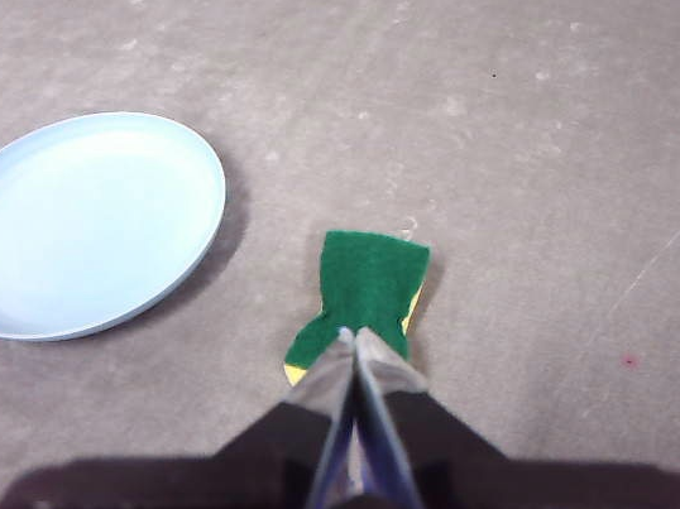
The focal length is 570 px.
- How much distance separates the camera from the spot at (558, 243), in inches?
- The depth is 15.1 inches.
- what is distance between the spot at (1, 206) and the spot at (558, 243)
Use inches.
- Around 15.7 inches, point to point.
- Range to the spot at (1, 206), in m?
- 0.428 metres from the camera.
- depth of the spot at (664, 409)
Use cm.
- The spot at (664, 409) sits about 31.3 centimetres away.
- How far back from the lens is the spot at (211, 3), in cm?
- 59.5 centimetres or so.
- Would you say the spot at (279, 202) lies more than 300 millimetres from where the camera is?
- Yes
